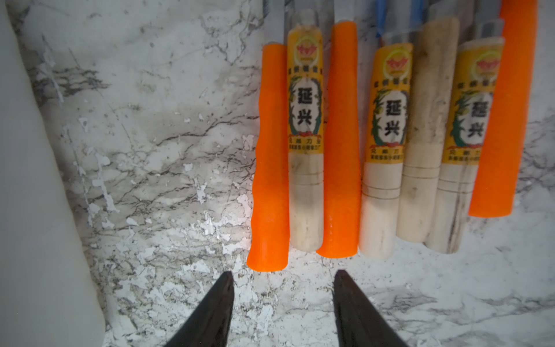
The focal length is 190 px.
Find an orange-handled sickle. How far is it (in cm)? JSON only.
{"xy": [268, 254], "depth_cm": 14.2}
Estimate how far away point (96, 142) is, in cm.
13.9
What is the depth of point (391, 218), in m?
0.129
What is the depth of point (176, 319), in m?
0.179
